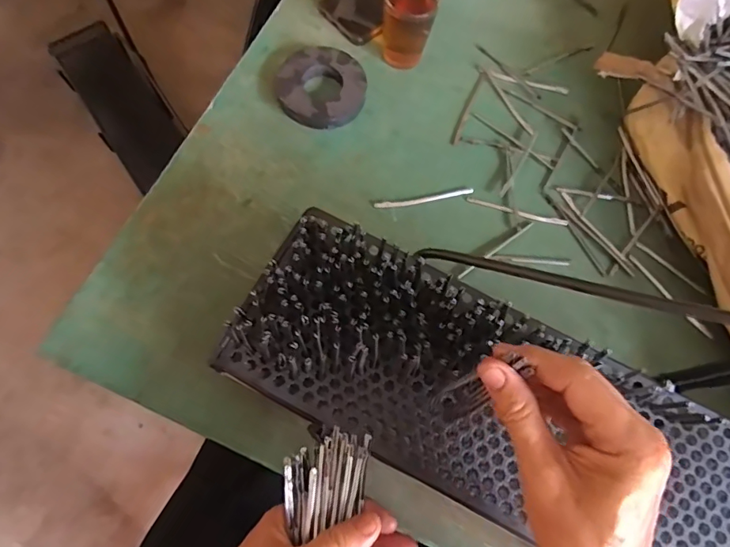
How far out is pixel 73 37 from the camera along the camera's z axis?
1175 mm

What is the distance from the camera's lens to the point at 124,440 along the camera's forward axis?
0.97 metres

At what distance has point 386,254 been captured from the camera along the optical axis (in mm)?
344

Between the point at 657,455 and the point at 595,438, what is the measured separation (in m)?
0.03

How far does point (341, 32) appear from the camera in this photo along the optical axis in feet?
1.85

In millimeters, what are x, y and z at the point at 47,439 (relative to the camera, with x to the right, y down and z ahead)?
(-635, 331, 966)

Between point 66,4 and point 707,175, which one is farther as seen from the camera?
point 66,4

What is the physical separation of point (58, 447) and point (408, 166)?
0.93 m

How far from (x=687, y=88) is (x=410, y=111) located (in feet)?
0.89

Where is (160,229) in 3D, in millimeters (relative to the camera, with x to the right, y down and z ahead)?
(-196, -42, 458)

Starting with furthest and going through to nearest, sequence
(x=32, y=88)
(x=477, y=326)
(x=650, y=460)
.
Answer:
(x=32, y=88) > (x=477, y=326) > (x=650, y=460)

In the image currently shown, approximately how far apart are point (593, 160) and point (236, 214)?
38.4 centimetres

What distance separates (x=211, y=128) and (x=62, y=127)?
0.91 meters

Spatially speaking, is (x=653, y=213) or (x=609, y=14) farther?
(x=609, y=14)

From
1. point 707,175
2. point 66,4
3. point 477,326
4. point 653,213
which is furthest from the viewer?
point 66,4

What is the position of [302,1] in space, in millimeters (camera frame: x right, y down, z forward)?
(-76, -330, 573)

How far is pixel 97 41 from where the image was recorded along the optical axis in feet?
3.93

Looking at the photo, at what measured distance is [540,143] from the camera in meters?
0.52

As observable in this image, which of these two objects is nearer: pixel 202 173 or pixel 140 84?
pixel 202 173

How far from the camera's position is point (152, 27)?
1.28 metres

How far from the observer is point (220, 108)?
51.5 cm

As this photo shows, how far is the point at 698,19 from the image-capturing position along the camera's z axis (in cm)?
49.9

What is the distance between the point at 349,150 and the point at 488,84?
0.601 ft
